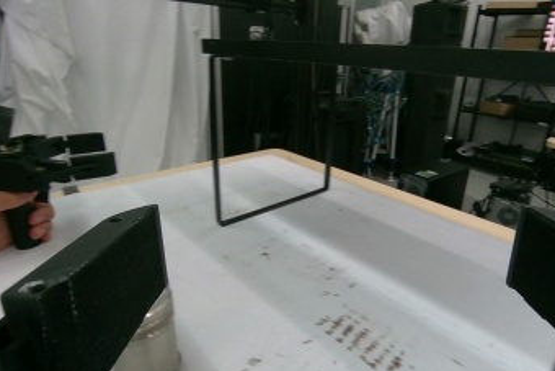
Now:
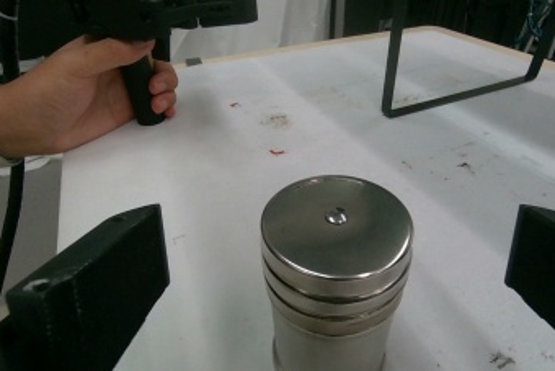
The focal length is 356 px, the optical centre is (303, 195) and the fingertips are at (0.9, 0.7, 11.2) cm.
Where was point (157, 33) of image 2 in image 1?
[39, 188]
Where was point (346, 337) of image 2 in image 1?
[142, 340]
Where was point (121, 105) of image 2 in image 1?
[1, 235]
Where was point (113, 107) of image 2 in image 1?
out of view
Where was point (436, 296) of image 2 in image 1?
[226, 334]
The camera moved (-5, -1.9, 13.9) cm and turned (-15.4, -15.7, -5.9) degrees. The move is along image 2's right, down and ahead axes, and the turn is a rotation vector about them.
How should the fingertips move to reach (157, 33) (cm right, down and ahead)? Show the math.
Match in image 1: (39, 188)
Lens distortion: small
With the camera's turn undone = (39, 188) rotated by (15.4, 15.7, 5.9) degrees = (166, 77)
Shift in y = 77 - 33 = 44 px
Pixels from centre = 77 - 195 = -118 px
Depth = (focal length · move down - pixels from centre · move ahead) / shift = (356 · (-1.9) - (-118) · 13.9) / 44 = (-676.4 - (-1640.2)) / 44 = 963.8 / 44 = 21.9 cm
Right of the camera = (x - centre x) · depth / focal length = (157 - 303) · 21.9 / 356 = -9.0 cm
Down from the camera = (y - centre y) · depth / focal length = (33 - 195) · 21.9 / 356 = -10.0 cm
Offset = (right, down, depth) - fingertips = (-9.0, -10.0, 21.9) - (0.9, 0.7, 11.2) = (-9.9, -10.7, 10.7) cm
Between the fingers? no
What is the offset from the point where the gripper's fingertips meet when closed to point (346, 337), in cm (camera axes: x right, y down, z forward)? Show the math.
Match in image 1: (142, 340)
Lens distortion: small
With the camera's turn undone = (142, 340) rotated by (15.4, 15.7, 5.9) degrees = (248, 220)
Shift in y = 220 - 337 = -117 px
Pixels from centre = 220 - 195 = 25 px
Depth = (focal length · move down - pixels from centre · move ahead) / shift = (356 · (-1.9) - 25 · 13.9) / (-117) = (-676.4 - 347.5) / (-117) = -1023.9 / (-117) = 8.8 cm
Right of the camera = (x - centre x) · depth / focal length = (346 - 303) · 8.8 / 356 = 1.1 cm
Down from the camera = (y - centre y) · depth / focal length = (337 - 195) · 8.8 / 356 = 3.5 cm
Offset = (right, down, depth) - fingertips = (1.1, 3.5, 8.8) - (0.9, 0.7, 11.2) = (0.2, 2.8, -2.4) cm
Between the fingers? no
